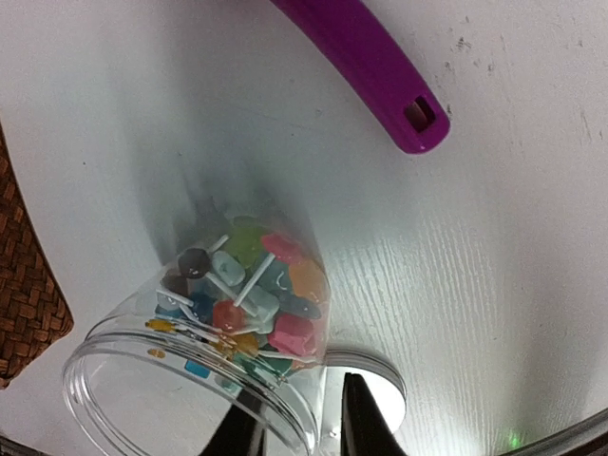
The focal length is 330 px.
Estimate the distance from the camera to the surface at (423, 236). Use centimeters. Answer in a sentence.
Relative to the camera, the surface at (423, 236) sits at a depth of 14.9 centimetres.
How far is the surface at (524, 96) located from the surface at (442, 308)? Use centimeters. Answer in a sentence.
In the real scene, the surface at (524, 96) and the surface at (442, 308) are separated by 11.7 centimetres, point to point.
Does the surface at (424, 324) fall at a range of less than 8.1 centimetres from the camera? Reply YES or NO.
NO
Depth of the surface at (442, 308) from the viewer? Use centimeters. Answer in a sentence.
The range from the camera to the surface at (442, 308) is 15.9 centimetres.
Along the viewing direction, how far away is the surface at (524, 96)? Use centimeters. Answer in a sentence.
The distance between the lens and the surface at (524, 96) is 12.2 centimetres.
